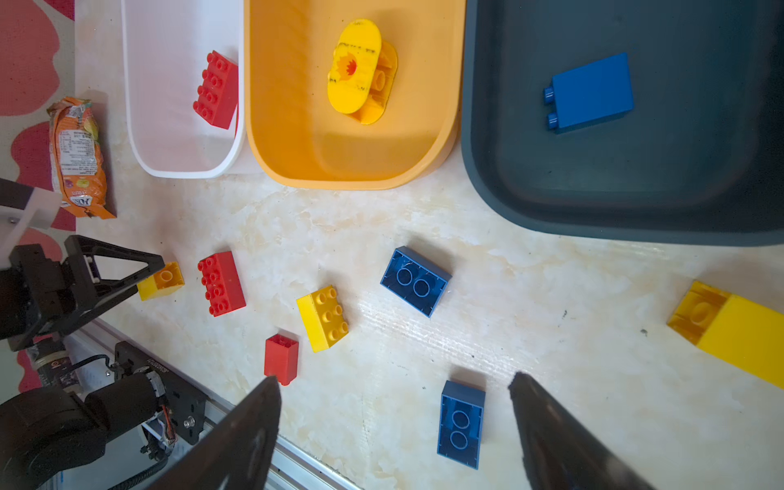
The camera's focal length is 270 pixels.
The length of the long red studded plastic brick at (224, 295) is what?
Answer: 6.3 centimetres
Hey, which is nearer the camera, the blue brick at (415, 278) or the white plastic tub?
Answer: The blue brick
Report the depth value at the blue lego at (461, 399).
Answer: 20.9 centimetres
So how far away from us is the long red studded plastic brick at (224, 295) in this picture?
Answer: 30.9 centimetres
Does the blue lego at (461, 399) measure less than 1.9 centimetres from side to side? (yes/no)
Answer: No
